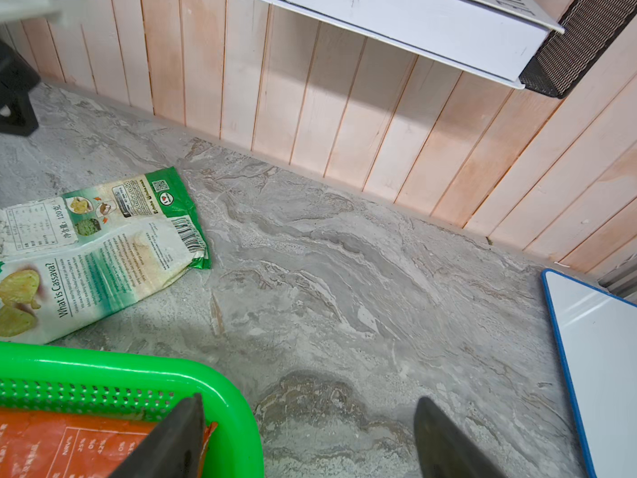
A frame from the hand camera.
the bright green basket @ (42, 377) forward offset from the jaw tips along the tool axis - 80 mm
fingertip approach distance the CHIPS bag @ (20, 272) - 207 mm
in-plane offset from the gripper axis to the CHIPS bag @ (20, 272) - left 307 mm, down 85 mm
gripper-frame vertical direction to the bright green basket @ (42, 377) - down
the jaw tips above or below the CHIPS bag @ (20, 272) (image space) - below
